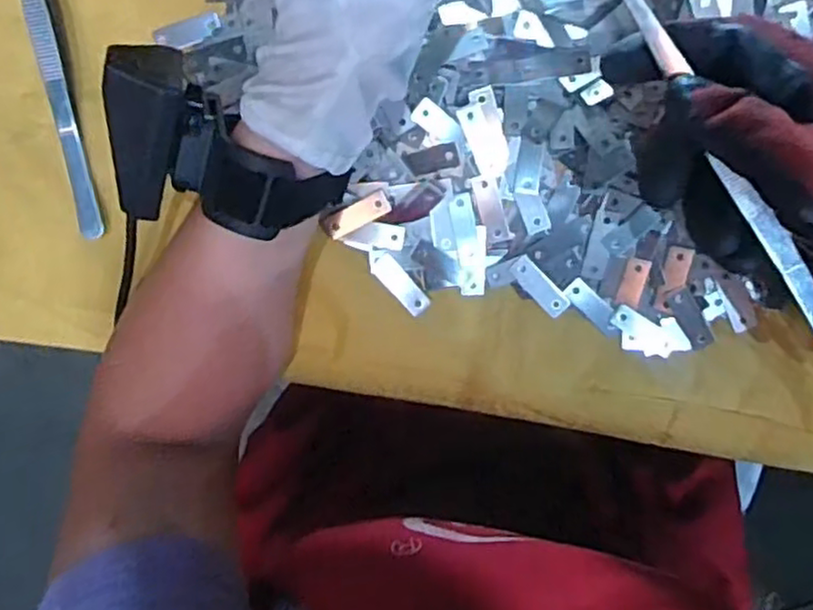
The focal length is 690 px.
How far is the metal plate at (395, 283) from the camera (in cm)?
35.5
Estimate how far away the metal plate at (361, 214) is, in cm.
35.0
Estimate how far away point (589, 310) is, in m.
0.353
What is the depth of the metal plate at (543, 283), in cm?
35.5
